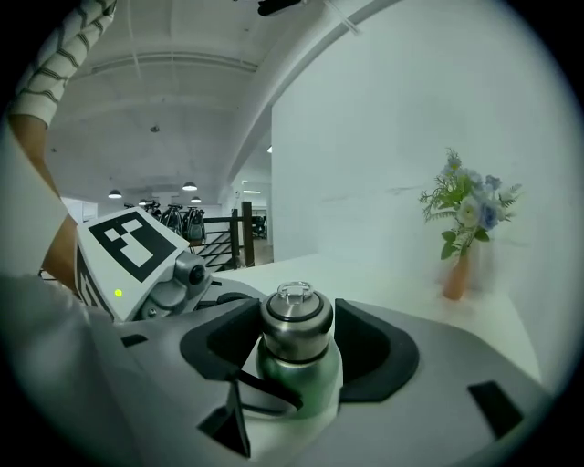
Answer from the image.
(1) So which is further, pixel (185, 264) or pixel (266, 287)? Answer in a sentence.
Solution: When pixel (185, 264) and pixel (266, 287) are compared by camera distance, the farther is pixel (266, 287).
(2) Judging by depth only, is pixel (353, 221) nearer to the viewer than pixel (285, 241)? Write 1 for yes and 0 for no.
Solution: 1
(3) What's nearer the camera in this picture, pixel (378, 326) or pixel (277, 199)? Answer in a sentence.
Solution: Of pixel (378, 326) and pixel (277, 199), the lower depth value goes to pixel (378, 326).
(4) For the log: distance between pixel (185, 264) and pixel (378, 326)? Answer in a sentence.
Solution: The segment joining pixel (185, 264) and pixel (378, 326) has a length of 13.0 cm.
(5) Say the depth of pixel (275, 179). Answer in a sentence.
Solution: As far as I can tell, pixel (275, 179) is 117.9 cm from the camera.
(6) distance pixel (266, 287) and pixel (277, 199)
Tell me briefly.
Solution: The distance of pixel (266, 287) from pixel (277, 199) is about 88.9 cm.
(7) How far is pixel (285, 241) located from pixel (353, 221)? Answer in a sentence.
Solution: The direct distance between pixel (285, 241) and pixel (353, 221) works out to 62.6 cm.
